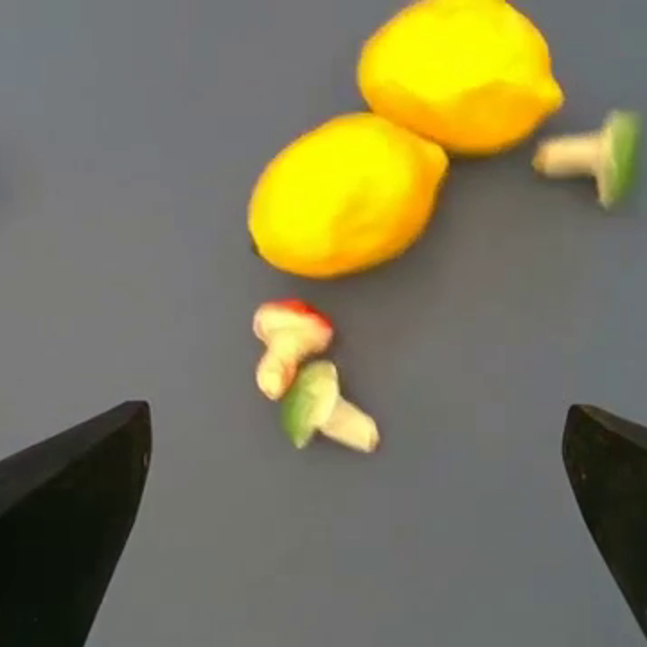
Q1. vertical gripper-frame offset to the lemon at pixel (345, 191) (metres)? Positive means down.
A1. -0.03

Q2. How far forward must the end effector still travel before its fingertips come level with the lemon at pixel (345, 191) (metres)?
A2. 0.10

